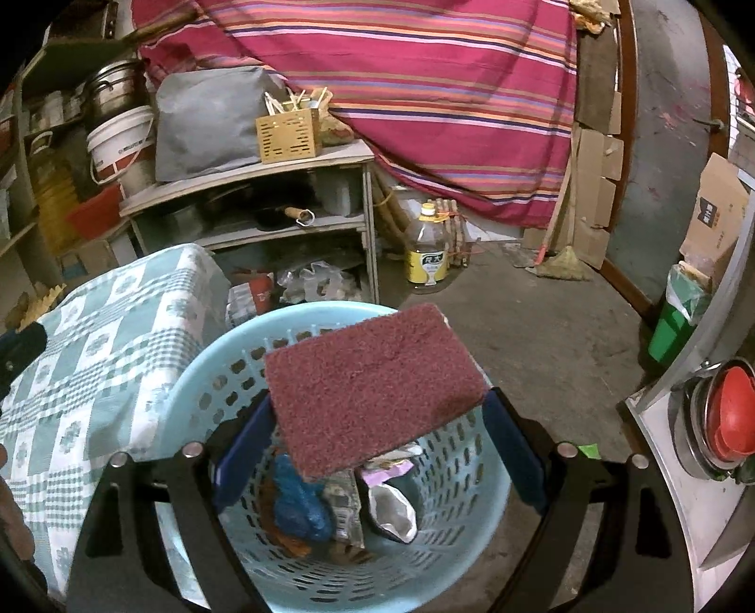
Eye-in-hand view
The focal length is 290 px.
Along whichever side is longest, how long is the yellow-labelled bottle @ 425,237? Roughly is fine. -> 34 cm
Can you estimate how wide the yellow-labelled bottle @ 425,237 actually is? Roughly is fine. -> 16 cm
which is nearer, the basket @ 289,135 or the yellow-labelled bottle @ 425,237 -> the basket
What is the Euclidean distance between the basket @ 289,135 and the yellow-labelled bottle @ 425,237? Roughly is fine. -> 58 cm
